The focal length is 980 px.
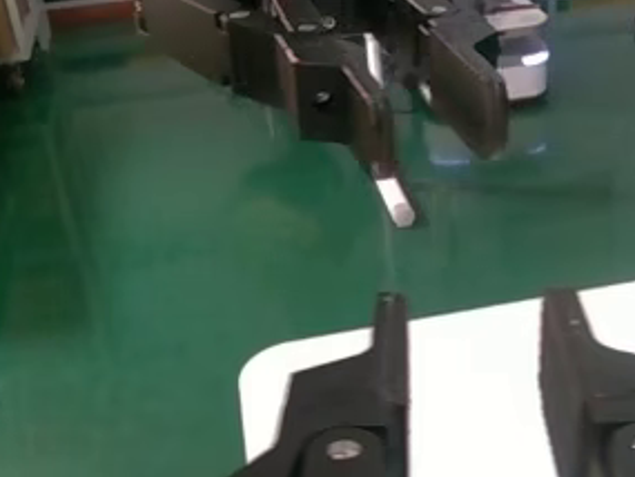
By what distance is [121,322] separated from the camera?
241.3 centimetres

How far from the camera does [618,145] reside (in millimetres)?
3021

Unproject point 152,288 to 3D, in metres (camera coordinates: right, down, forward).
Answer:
(-0.414, 0.132, 2.540)

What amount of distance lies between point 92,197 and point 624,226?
1586 millimetres

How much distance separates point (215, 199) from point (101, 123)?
814 mm

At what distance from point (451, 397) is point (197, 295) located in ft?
5.633

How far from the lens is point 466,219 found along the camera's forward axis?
105.95 inches

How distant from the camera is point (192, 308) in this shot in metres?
2.434

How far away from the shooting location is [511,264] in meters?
2.461

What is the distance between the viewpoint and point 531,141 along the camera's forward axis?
310.5 cm

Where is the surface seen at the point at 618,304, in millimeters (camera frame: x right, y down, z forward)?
(293, 64, 919)

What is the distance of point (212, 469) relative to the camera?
1.909 metres

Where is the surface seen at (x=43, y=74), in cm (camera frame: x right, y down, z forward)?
(-108.9, -65.1, 411.0)

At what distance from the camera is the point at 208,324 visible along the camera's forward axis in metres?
2.360

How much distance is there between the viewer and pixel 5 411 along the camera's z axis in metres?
2.150

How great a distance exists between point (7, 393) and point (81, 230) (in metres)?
0.753
